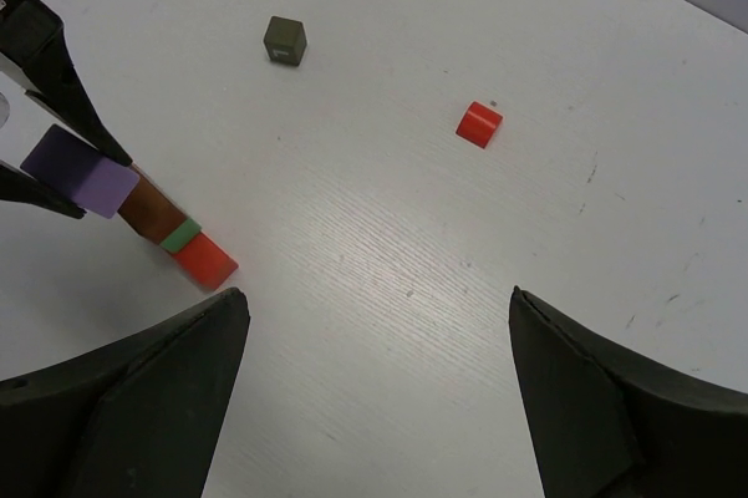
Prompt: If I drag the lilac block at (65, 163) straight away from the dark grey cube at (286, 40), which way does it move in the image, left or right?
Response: left

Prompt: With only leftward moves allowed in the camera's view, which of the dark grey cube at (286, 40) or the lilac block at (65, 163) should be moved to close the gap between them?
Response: the dark grey cube

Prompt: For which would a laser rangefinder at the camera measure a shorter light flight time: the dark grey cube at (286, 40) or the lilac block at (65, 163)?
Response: the lilac block

